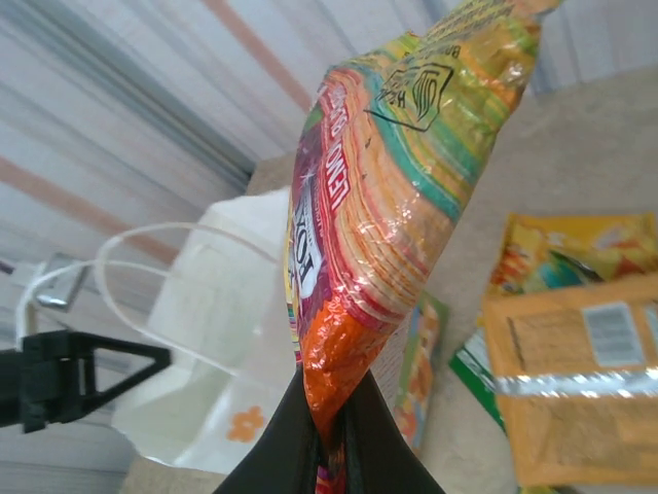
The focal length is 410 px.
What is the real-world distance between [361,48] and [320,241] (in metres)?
0.547

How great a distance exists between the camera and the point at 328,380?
7.4cm

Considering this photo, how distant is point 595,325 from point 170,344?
0.353m

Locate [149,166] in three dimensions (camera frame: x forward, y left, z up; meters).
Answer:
(0.805, 0.353, 0.156)

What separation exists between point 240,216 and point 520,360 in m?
0.271

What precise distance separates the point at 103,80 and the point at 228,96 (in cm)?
23.1

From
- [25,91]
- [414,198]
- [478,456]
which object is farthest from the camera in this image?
[25,91]

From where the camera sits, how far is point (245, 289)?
41.0 centimetres

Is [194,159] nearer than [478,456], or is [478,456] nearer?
[478,456]

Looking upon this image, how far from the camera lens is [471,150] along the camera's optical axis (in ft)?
0.239

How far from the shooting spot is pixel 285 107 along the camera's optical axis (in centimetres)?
72.6

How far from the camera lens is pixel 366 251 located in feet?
0.246

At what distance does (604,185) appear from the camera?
42.5 cm

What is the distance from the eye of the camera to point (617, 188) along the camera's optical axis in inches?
16.33

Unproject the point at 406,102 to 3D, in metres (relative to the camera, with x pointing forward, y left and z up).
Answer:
(0.083, -0.016, 0.029)

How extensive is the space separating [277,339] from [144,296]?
633 mm

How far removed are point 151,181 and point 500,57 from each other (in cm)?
83.3

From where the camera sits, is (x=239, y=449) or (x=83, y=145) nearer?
(x=239, y=449)

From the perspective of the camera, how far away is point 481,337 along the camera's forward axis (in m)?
0.405

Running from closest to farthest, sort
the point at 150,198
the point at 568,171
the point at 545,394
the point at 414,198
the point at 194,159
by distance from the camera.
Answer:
the point at 414,198, the point at 545,394, the point at 568,171, the point at 150,198, the point at 194,159

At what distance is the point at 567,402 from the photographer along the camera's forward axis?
31.7 cm

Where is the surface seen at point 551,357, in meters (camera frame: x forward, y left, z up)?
(0.325, -0.182, -0.092)

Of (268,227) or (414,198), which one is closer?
(414,198)
